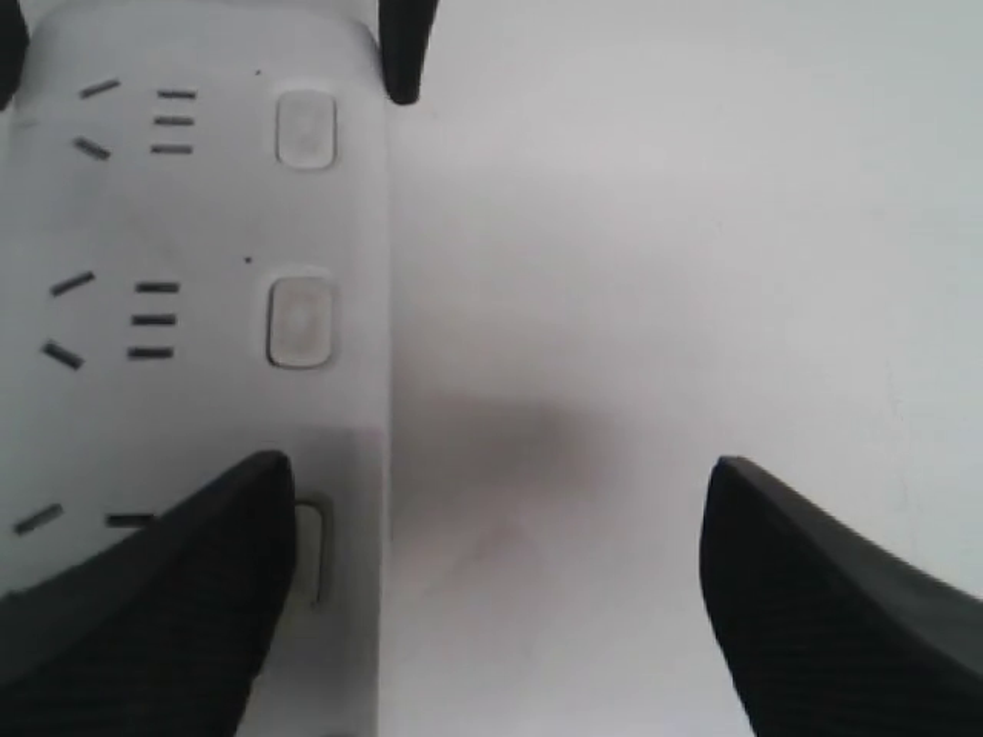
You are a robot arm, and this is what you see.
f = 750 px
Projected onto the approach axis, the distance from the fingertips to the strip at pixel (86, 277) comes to 28 mm.
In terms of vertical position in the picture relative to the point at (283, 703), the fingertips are further up.
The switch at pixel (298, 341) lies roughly 50 mm from the fingertips.
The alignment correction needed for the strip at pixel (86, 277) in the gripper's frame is 71 mm left and 37 mm up.
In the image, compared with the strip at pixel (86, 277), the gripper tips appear lower.
